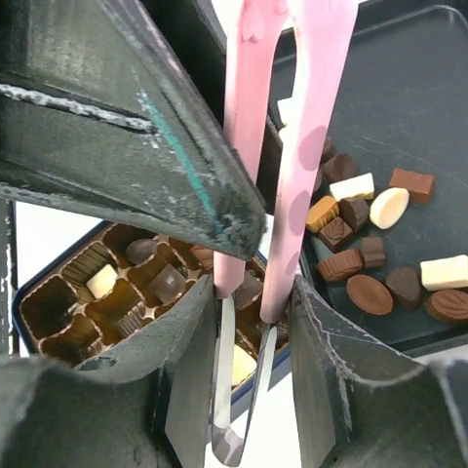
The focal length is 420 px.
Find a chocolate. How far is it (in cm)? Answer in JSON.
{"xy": [369, 294], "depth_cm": 31.8}
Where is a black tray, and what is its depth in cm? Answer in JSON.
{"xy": [451, 112], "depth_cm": 38.2}
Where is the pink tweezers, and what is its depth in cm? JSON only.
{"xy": [259, 28], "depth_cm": 9.0}
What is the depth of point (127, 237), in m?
0.368
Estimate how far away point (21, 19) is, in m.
0.092
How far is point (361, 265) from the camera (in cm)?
33.0
